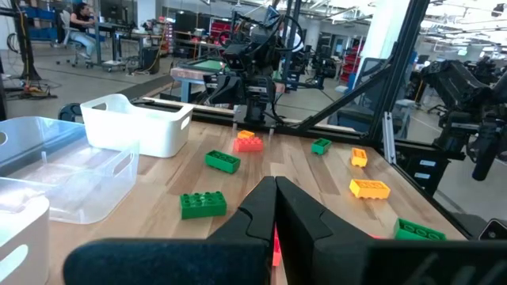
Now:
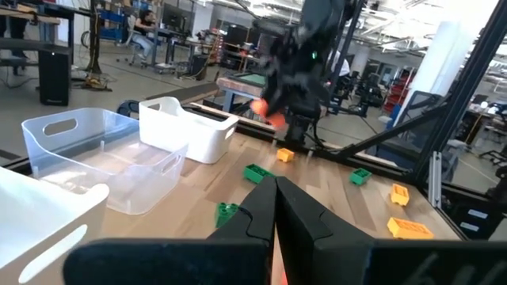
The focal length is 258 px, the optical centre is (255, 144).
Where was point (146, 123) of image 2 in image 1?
[92, 125]
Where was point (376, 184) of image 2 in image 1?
[337, 151]
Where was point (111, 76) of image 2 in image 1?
[53, 81]
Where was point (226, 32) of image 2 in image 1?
[174, 20]
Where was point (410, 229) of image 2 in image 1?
[370, 187]
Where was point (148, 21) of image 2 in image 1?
[85, 16]
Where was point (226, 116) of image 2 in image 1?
[180, 106]
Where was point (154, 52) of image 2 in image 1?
[98, 49]
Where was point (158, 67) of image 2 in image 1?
[106, 65]
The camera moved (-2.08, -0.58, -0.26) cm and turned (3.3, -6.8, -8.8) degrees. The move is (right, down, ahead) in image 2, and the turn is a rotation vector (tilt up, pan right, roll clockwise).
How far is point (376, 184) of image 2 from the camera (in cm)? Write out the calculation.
Same point in image 1: (337, 151)
Lens distortion: small
Without the rotation = (337, 151) rotated by (-3.3, 6.8, 8.8) degrees = (369, 182)
Parallax in x = 369 − 376 = -7 px, too small to triangulate
Depth by eye ≈ 65.2 cm
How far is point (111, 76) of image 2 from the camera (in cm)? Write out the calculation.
Same point in image 1: (53, 81)
Lens distortion: small
Without the rotation = (53, 81) rotated by (-3.3, 6.8, 8.8) degrees = (110, 76)
Parallax in x = 110 − 111 = -1 px, too small to triangulate
Depth by eye ≈ 423.3 cm
